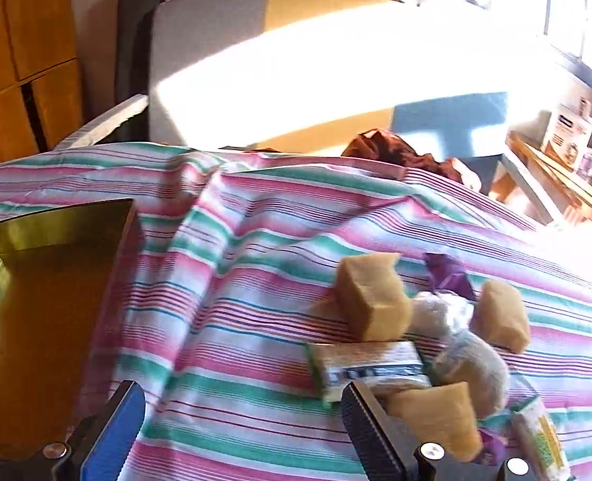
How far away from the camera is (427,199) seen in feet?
1.42

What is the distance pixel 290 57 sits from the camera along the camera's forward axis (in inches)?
33.09

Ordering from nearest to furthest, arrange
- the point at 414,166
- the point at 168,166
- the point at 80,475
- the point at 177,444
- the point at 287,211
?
the point at 80,475, the point at 177,444, the point at 287,211, the point at 168,166, the point at 414,166

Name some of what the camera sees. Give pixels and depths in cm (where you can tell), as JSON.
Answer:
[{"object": "yellow-green packet", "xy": [541, 440]}, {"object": "tray", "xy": [37, 323], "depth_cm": 23.9}, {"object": "green-and-white packet", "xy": [366, 368], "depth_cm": 22.4}]

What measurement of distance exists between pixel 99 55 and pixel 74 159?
3.190ft

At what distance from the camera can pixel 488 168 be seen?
0.89 m

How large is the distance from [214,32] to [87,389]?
0.99 meters

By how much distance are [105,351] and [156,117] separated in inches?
38.26

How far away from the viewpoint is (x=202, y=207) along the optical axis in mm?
361

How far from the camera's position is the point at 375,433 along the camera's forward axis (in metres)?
0.08

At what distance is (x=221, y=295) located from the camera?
0.940 ft

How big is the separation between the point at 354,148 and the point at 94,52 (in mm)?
1216

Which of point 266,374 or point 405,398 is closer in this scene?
point 405,398

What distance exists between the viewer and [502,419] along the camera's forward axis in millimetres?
223

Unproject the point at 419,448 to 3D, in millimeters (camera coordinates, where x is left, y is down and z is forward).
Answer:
(-35, 52, 69)

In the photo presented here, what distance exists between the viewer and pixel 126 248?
0.865 feet

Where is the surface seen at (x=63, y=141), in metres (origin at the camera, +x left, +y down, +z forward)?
(0.564, -0.282, 0.646)

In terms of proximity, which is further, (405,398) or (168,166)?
(168,166)
